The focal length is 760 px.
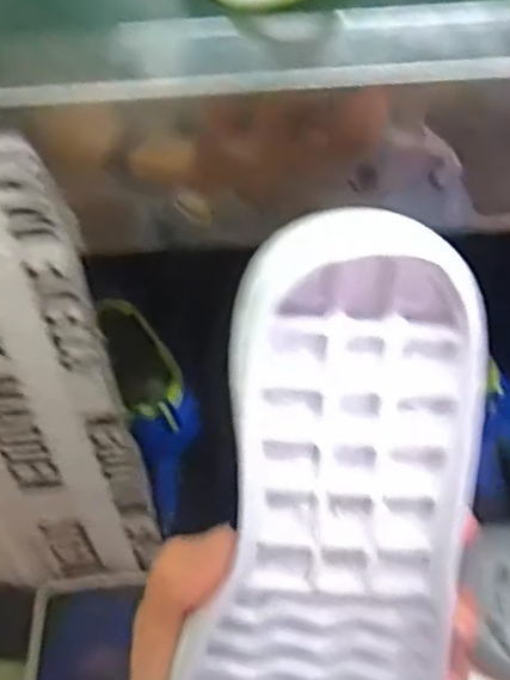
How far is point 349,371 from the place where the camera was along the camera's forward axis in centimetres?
22.2

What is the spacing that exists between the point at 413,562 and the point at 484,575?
26.6cm

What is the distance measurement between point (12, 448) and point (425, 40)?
0.297 metres

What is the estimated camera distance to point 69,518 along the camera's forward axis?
1.537 ft

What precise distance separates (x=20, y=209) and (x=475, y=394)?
0.651ft

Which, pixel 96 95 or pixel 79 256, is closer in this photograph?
pixel 96 95

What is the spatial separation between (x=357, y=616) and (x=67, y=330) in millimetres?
191

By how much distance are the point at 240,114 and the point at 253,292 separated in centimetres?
25.1

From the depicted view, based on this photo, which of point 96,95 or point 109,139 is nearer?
point 96,95

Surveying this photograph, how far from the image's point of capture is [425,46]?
28.2 cm

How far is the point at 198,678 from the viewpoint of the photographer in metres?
0.262

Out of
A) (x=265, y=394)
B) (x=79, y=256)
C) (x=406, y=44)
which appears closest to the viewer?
(x=265, y=394)

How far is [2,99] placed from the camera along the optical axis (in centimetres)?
28.9

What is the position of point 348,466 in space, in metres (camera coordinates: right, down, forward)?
(0.028, 0.037, 0.229)

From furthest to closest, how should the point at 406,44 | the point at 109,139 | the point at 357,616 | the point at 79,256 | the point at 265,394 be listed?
the point at 109,139
the point at 79,256
the point at 406,44
the point at 357,616
the point at 265,394

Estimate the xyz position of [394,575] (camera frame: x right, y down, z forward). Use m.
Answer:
(0.045, 0.074, 0.244)

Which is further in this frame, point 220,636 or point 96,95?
point 96,95

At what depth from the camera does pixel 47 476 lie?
44.3 centimetres

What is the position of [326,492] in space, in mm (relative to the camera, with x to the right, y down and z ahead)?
(22, 45, 232)

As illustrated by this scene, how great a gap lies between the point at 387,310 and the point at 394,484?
0.179ft

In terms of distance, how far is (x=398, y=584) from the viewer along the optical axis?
245 mm

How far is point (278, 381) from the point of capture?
224 mm

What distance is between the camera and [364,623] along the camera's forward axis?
253 millimetres
